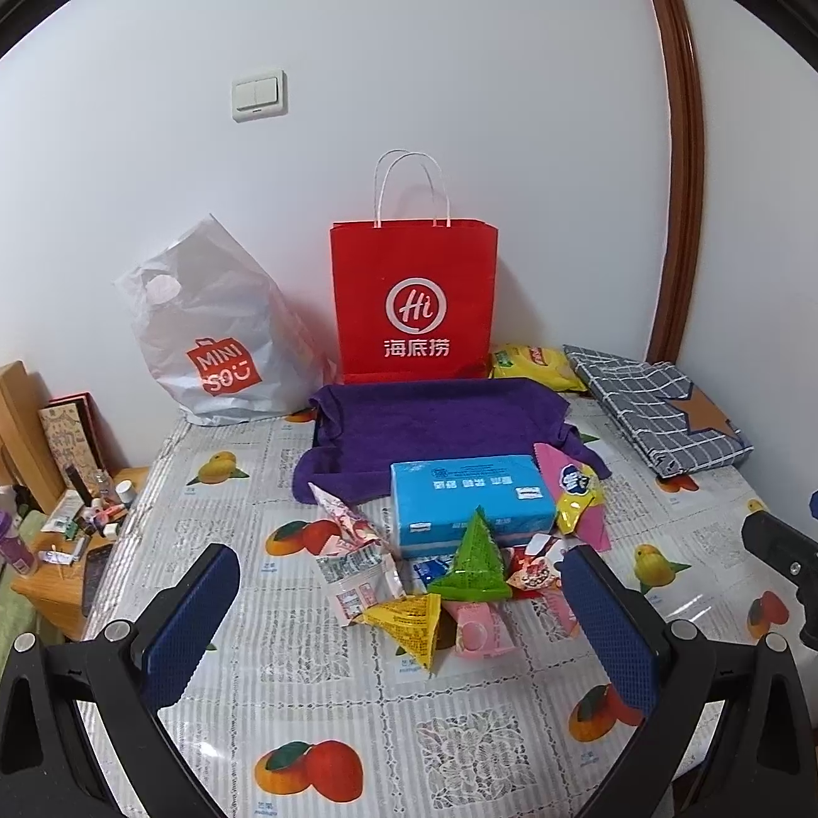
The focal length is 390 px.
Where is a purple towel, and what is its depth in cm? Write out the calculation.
Pixel: (370, 427)
Opposite edges: (313, 445), (578, 433)
Apparent span = sqrt((578 - 313)**2 + (445 - 433)**2) = 265 px
Actual span ~ 34.3 cm
Distance = focal length * actual span / apparent span = 390 * 34.3 / 265 = 50.5 cm
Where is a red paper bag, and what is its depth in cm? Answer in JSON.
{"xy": [413, 282], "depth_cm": 49.9}
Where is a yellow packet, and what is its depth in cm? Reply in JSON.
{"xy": [409, 620], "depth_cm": 26.1}
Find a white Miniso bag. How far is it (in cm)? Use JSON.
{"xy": [220, 339], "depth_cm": 45.9}
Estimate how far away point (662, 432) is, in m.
0.49
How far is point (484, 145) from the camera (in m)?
0.49
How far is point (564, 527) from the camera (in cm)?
35.1
